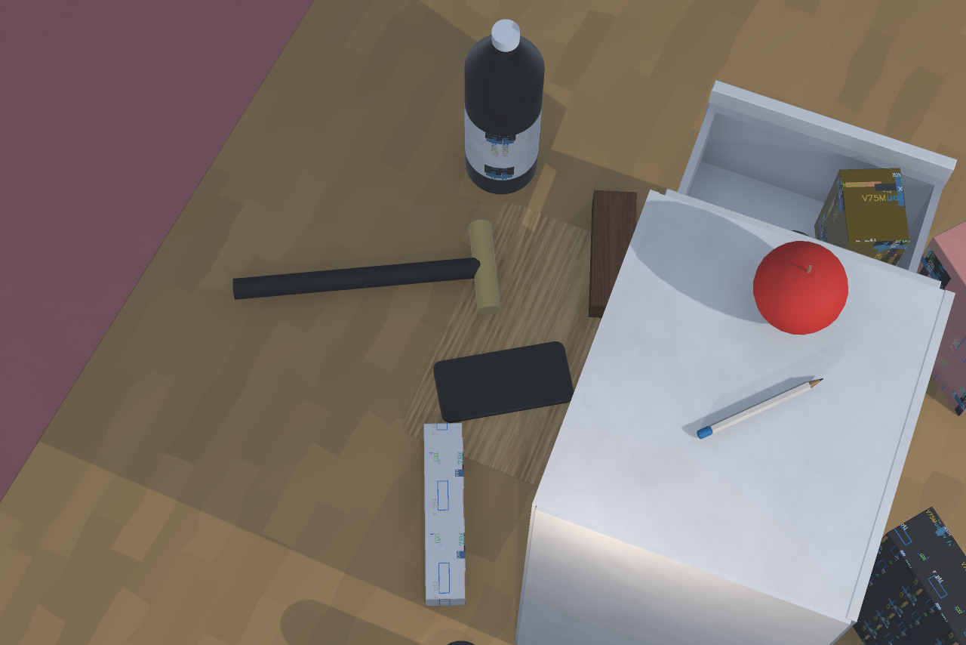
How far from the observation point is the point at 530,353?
2037 millimetres

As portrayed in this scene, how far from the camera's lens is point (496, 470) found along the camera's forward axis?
1.997 meters

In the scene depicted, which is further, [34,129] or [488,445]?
[34,129]

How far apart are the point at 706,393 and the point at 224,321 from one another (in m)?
0.817

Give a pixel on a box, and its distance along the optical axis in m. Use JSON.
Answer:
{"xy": [866, 214], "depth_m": 1.632}

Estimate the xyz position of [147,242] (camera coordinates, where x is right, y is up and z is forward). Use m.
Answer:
(-0.565, 0.134, 2.952)

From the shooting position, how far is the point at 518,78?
1.883 metres

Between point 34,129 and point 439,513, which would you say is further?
point 34,129

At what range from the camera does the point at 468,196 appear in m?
2.117

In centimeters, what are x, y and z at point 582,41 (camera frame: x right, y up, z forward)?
(12.5, 35.1, 219.4)

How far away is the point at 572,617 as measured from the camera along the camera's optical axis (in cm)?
168.1

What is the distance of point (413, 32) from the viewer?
2.197 metres

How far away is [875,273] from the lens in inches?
56.67

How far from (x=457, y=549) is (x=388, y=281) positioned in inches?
13.16

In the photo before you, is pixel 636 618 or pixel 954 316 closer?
pixel 636 618

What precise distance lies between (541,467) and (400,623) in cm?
23.8

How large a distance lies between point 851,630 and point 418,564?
0.484 m

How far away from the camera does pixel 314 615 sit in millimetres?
1938
